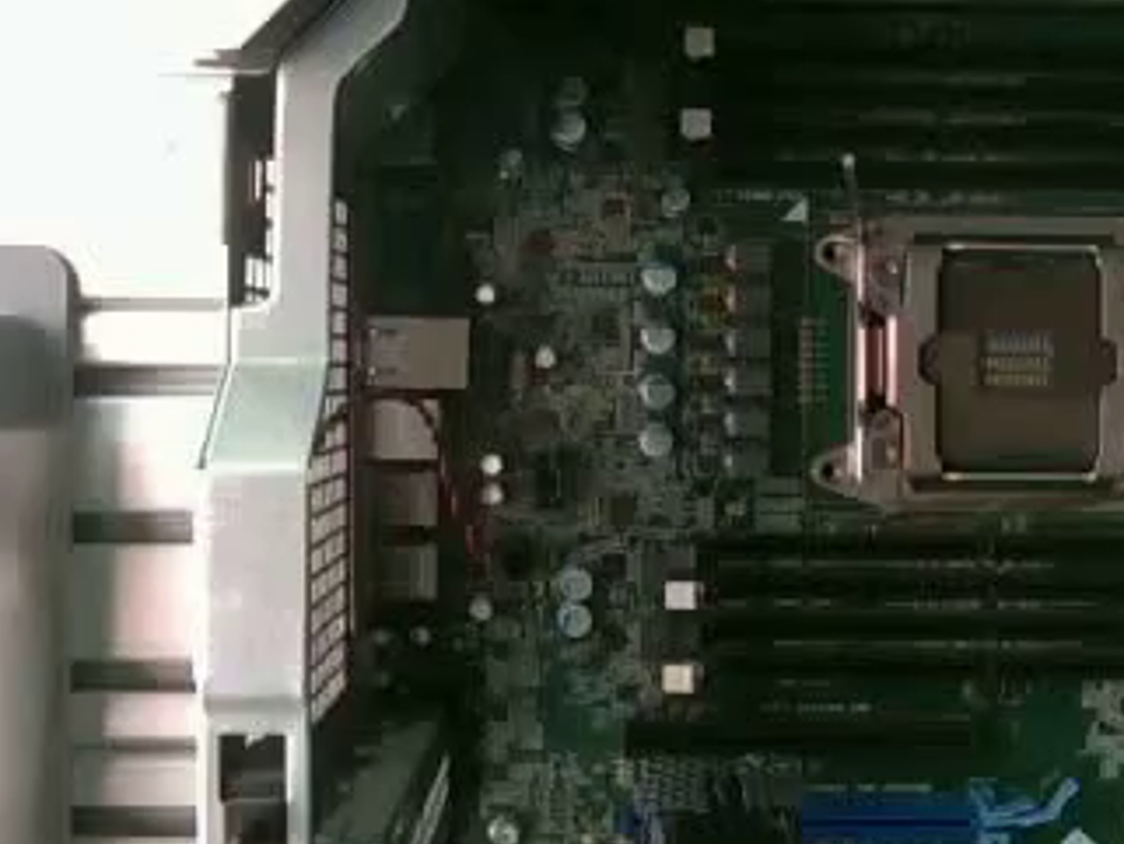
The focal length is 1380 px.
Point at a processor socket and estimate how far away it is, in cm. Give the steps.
Position in the image: (1010, 337)
Opposite edges: (1011, 218), (1011, 506)
Apparent size = 506 − 218 = 288 px
Physical size ≈ 7.3 cm
Depth = focal length × physical size / apparent size = 1380 × 7.3 / 288 = 35.0 cm
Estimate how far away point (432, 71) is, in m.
0.302
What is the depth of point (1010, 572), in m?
0.352
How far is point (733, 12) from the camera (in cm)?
35.2
